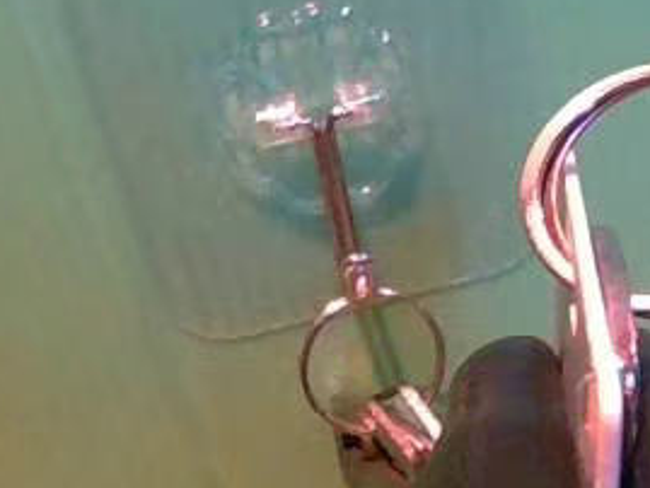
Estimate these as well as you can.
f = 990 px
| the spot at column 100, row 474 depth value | 15 cm. |
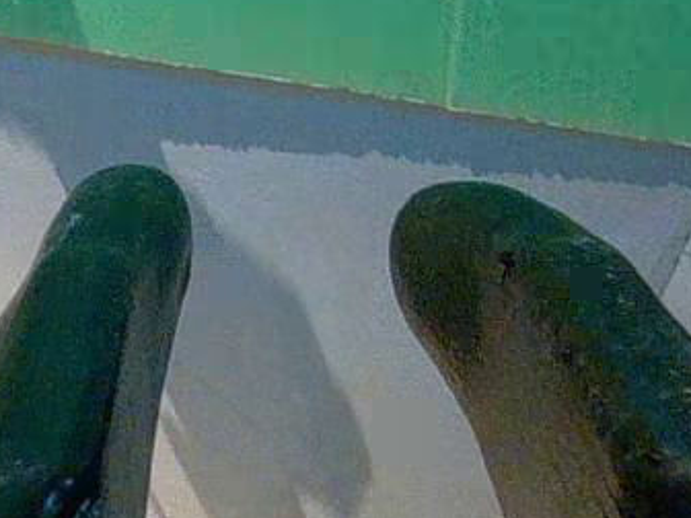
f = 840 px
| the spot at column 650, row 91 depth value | 21 cm. |
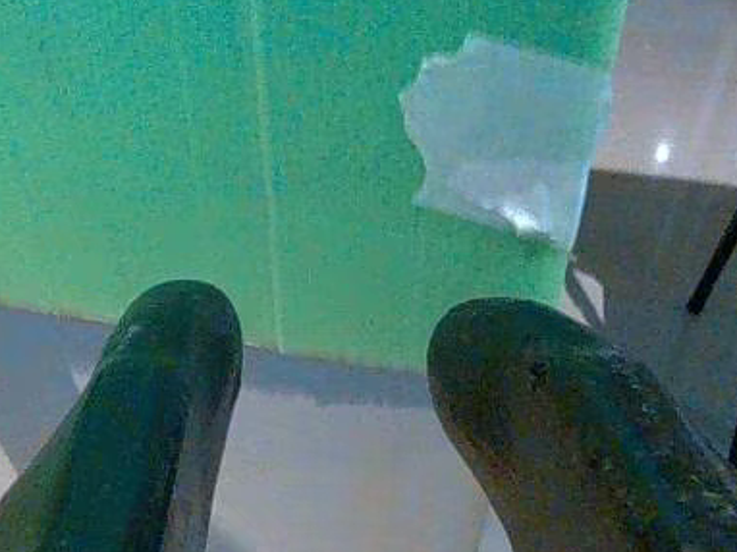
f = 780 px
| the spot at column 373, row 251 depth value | 21 cm. |
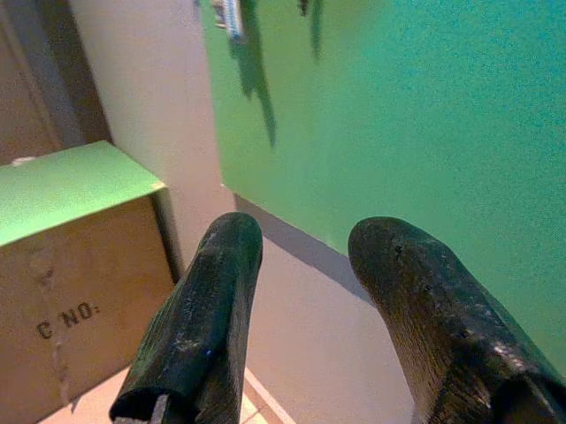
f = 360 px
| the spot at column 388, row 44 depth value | 25 cm. |
